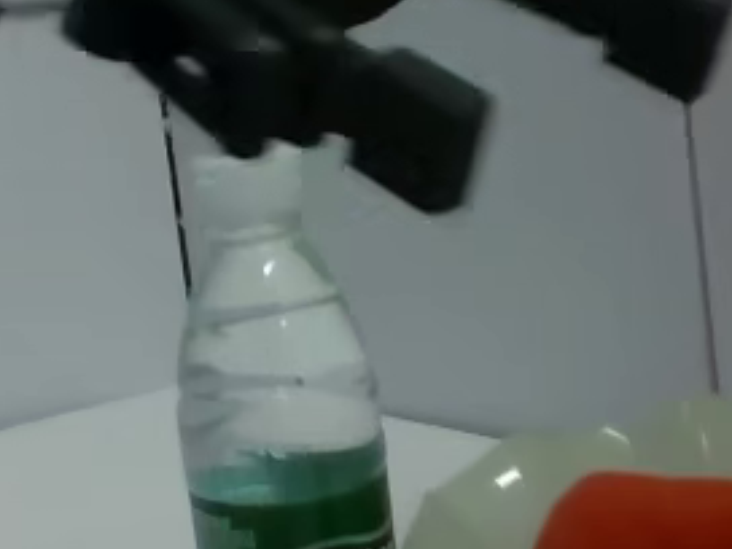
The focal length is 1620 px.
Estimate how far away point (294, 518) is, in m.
0.453
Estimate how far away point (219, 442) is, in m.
0.459
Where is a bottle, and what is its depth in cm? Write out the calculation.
Pixel: (278, 394)
Opposite edges: (189, 477), (384, 452)
Size in pixels = √((384 − 189)² + (477 − 452)²) = 197 px
Real size ≈ 5.6 cm
Distance = focal length × real size / size in pixels = 1620 × 5.6 / 197 = 46.1 cm
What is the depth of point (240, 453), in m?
0.456
